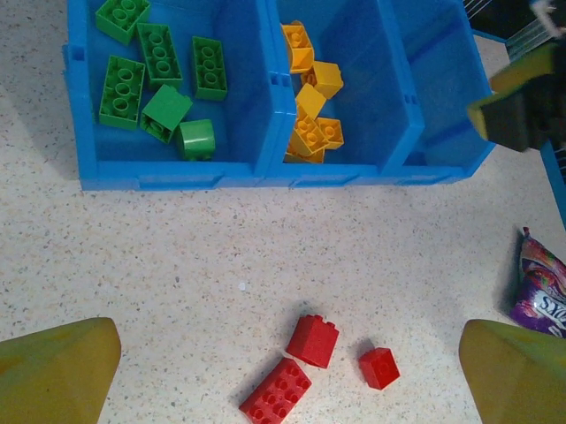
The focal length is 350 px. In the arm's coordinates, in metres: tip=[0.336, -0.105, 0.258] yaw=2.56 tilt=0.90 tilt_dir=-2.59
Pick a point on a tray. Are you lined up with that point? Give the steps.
Tray: at (178, 177)
Spot straight below the gripper: (159, 327)
Offset right in the picture: about -0.005 m, ignoring height (the point only appears right of the landing spot because of the viewpoint)
Offset up in the picture: about 0.121 m
Picture right, in the arm's axes = (cos(yaw), sin(yaw)) = (cos(2.56), sin(2.56)) = (-0.836, 0.549)
Picture up, in the arm's axes = (-sin(yaw), cos(yaw)) = (-0.549, -0.836)
Move = offset right * picture right + offset up * picture up = -0.005 * (-0.836, 0.549) + 0.121 * (-0.549, -0.836) = (-0.062, -0.104) m
Goal = tip + move = (0.336, -0.105) + (-0.062, -0.104) = (0.274, -0.209) m
Length of the move = sqrt((-0.062)^2 + (-0.104)^2) = 0.121 m
Lined up (within 0.02 m)? 0.121 >= 0.02, so no
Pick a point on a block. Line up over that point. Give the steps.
Block: at (311, 339)
Spot straight below the gripper: (159, 327)
Offset right in the picture: about 0.136 m
Offset up in the picture: about -0.011 m
Picture right, in the arm's axes = (cos(yaw), sin(yaw)) = (cos(2.56), sin(2.56)) = (-0.836, 0.549)
Picture up, in the arm's axes = (-sin(yaw), cos(yaw)) = (-0.549, -0.836)
Move = offset right * picture right + offset up * picture up = 0.136 * (-0.836, 0.549) + (-0.011) * (-0.549, -0.836) = (-0.108, 0.084) m
Goal = tip + move = (0.336, -0.105) + (-0.108, 0.084) = (0.228, -0.021) m
Length of the move = sqrt((-0.108)^2 + 0.084^2) = 0.137 m
Lined up before moving (within 0.02 m)? 0.137 >= 0.02, so no
